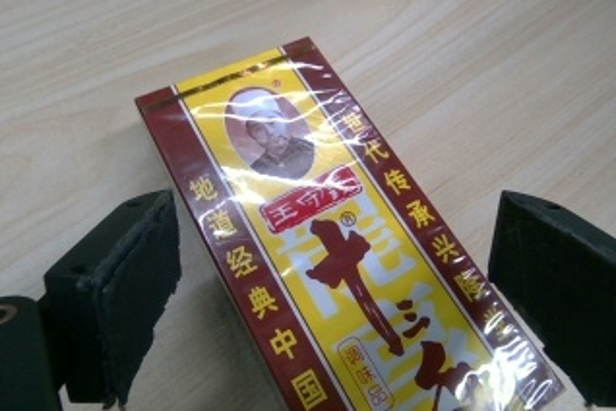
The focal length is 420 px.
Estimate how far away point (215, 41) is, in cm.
16.2
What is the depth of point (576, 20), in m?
0.19
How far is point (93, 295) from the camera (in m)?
0.06
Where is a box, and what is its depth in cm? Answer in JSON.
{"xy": [390, 338], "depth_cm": 9.6}
